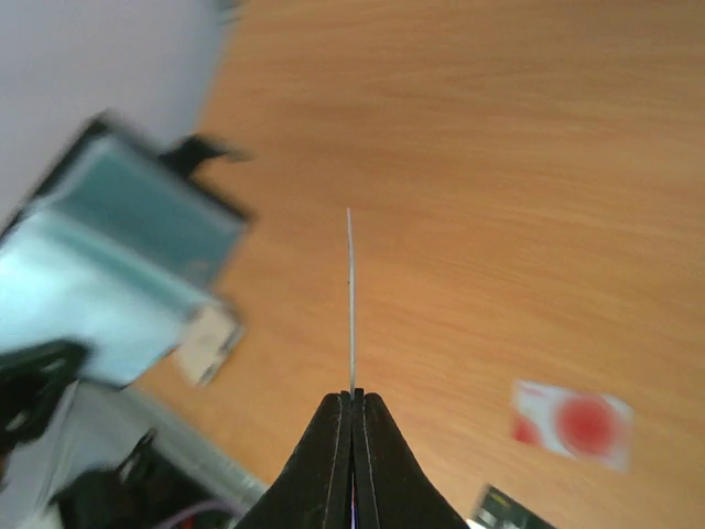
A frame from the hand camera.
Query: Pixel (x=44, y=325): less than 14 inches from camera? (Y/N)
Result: Y
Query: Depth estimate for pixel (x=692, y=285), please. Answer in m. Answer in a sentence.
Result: Pixel (x=692, y=285) is at a depth of 0.345 meters.
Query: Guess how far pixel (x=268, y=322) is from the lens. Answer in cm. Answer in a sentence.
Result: The range from the camera to pixel (x=268, y=322) is 56.2 centimeters.
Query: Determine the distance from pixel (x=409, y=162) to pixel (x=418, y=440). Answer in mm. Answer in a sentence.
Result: Going straight from pixel (x=409, y=162) to pixel (x=418, y=440) covers 302 millimeters.
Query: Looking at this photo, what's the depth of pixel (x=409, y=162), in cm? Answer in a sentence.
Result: In camera coordinates, pixel (x=409, y=162) has a depth of 50.2 centimeters.
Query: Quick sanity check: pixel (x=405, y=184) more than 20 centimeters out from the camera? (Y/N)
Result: Y
